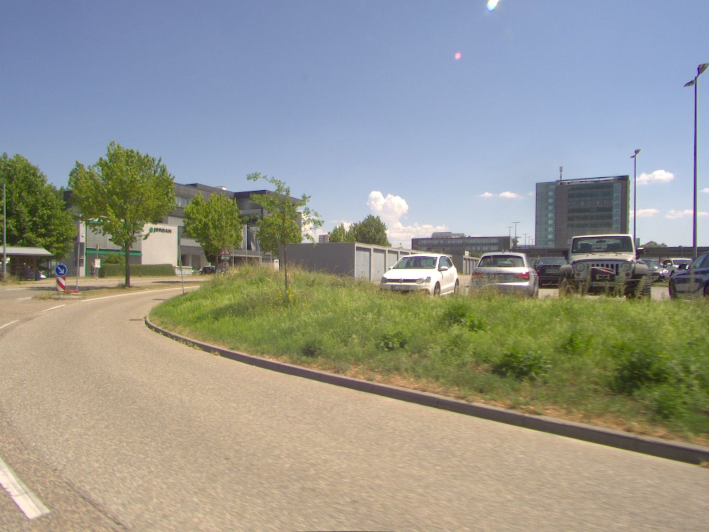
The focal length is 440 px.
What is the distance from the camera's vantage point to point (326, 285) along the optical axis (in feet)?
47.1

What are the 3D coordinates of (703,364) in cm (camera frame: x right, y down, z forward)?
(395, 107, 500)

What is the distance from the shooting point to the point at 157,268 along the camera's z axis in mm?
53326

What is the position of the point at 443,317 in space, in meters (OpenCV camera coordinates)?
(1.76, 0.98, 8.67)

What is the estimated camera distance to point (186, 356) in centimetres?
839

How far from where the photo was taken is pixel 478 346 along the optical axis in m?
6.85

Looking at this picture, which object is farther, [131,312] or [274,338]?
[131,312]

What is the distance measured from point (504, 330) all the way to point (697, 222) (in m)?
20.8

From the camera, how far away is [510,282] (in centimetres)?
1145

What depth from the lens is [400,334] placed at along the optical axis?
7585mm

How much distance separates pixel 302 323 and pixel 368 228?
233 feet

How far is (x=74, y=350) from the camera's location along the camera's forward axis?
28.7 feet

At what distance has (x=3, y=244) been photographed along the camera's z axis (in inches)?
1427

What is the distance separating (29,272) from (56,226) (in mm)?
4930

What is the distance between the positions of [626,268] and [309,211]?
318 inches

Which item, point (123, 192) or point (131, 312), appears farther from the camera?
point (123, 192)

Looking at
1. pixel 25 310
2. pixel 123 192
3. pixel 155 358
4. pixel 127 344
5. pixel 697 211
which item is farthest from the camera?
pixel 123 192

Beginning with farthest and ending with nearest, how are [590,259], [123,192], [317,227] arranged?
[123,192] > [317,227] > [590,259]

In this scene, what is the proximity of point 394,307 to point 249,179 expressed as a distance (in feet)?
18.6

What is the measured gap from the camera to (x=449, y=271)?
13.7 m

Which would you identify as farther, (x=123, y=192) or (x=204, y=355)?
(x=123, y=192)

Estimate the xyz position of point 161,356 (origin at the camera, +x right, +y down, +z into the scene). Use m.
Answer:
(-3.75, 1.69, 8.32)

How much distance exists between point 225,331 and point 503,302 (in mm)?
6300
